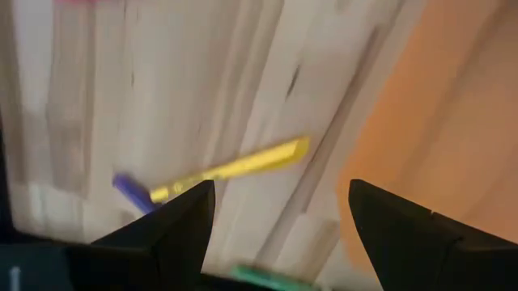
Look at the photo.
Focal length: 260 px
[request] Is the target, the purple marker near 129,187, left or right of where the fingers are?
[reply] Left
[request] So is the yellow marker near 235,168 left of the fingers, or right of them?
[reply] Left
[request] What advance is still needed to bring the fingertips level with the purple marker near 129,187? Roughly is fine.
[reply] 9 centimeters
